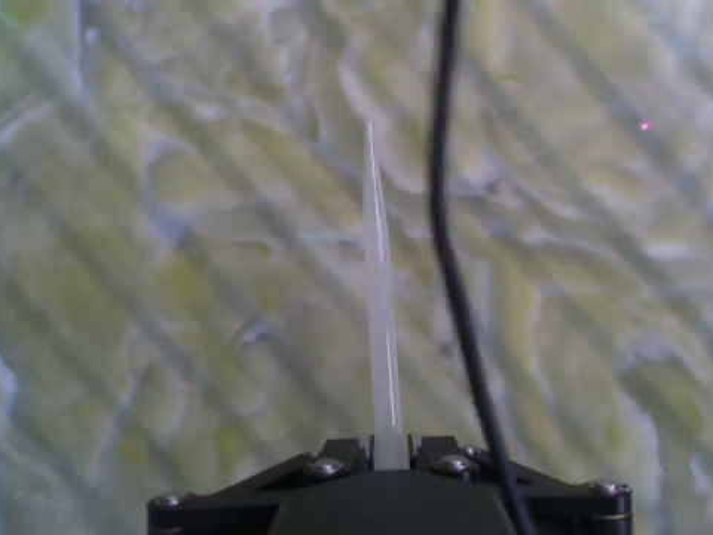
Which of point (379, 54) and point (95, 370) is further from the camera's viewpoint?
point (95, 370)

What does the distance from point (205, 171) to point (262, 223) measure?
0.038 meters

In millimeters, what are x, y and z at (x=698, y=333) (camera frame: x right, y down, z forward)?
(162, 31, 310)

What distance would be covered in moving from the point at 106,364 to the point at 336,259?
0.127 meters

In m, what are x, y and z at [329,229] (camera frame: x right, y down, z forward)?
(-0.013, -0.019, 0.330)

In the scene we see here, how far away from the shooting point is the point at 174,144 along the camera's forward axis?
33.6 cm

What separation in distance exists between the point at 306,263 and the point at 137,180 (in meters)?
0.093

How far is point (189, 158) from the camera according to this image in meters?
0.336

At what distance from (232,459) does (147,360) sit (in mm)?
65

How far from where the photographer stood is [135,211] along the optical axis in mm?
340

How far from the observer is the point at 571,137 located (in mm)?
314

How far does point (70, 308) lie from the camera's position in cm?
34.6

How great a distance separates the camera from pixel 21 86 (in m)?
0.344

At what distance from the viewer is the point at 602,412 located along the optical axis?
1.041ft

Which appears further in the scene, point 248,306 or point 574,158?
point 248,306

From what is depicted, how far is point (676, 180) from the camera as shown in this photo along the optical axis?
30.9 centimetres

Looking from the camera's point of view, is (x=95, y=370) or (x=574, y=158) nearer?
(x=574, y=158)

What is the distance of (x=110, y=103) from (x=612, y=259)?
0.255 metres

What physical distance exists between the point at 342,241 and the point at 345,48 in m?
0.093

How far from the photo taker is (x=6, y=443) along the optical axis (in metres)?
0.353

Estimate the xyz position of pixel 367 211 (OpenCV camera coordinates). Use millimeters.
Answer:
(5, -27, 326)
